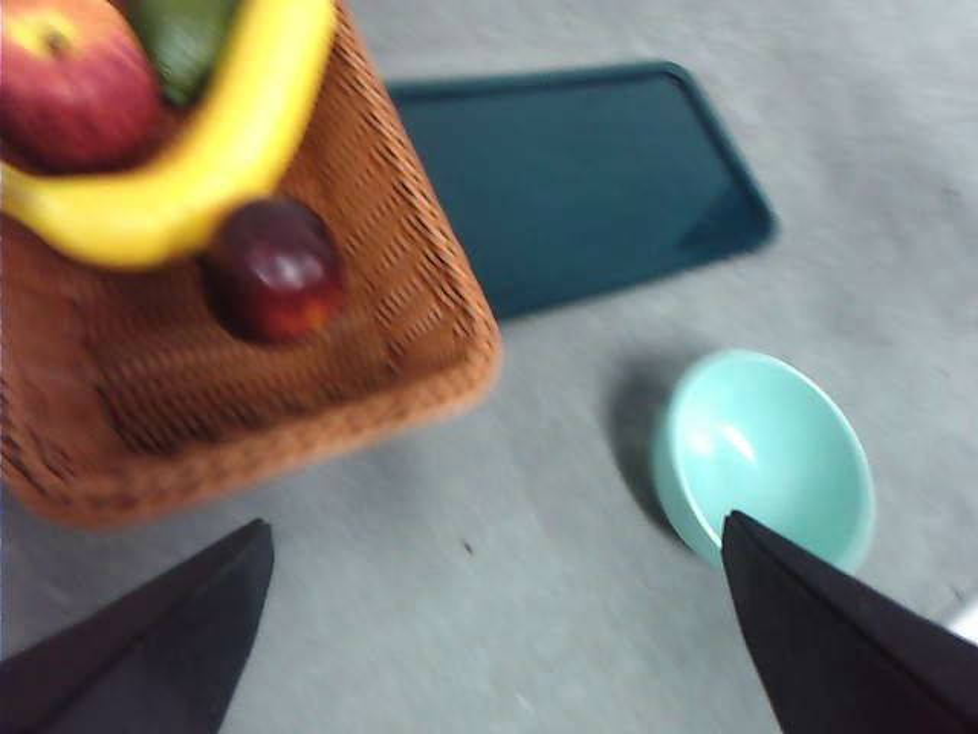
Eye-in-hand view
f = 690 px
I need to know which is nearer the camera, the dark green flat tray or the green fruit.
the green fruit
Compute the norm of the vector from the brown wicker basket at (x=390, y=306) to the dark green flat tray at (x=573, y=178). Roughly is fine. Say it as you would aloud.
seventeen centimetres
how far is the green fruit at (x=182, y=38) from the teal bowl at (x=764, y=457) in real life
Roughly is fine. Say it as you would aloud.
thirty-eight centimetres
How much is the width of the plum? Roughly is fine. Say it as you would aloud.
six centimetres
